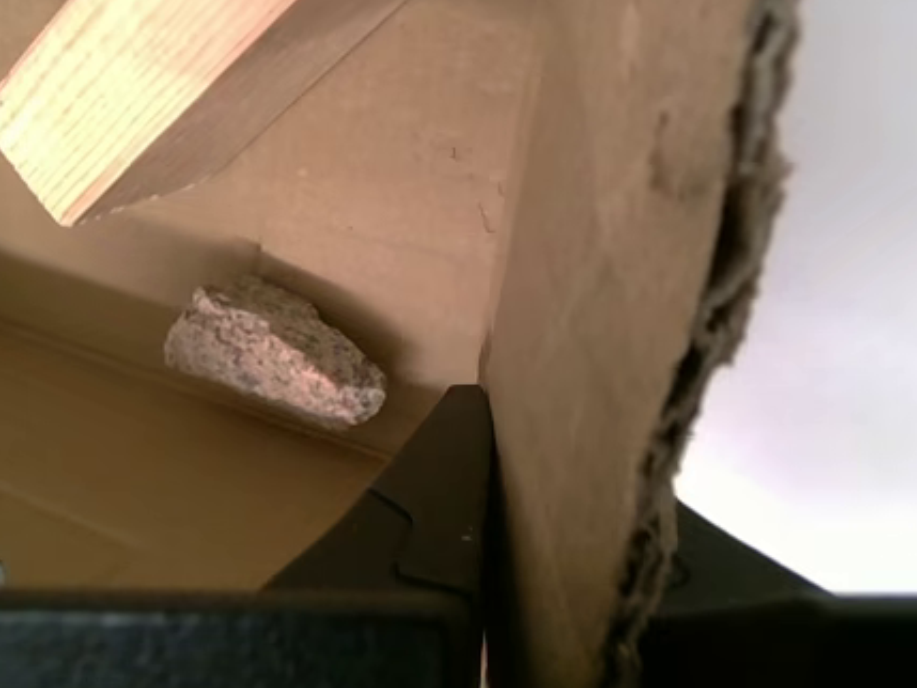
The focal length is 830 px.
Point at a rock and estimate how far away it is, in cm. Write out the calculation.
Location: (255, 340)
Edges: (185, 311), (385, 392)
Size in pixels = sqrt((385 - 185)^2 + (392 - 311)^2) = 216 px
Real size: about 6.4 cm
Depth = focal length * real size / size in pixels = 830 * 6.4 / 216 = 24.6 cm
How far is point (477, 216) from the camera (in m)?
0.227
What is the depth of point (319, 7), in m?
0.177
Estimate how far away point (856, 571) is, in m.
0.226
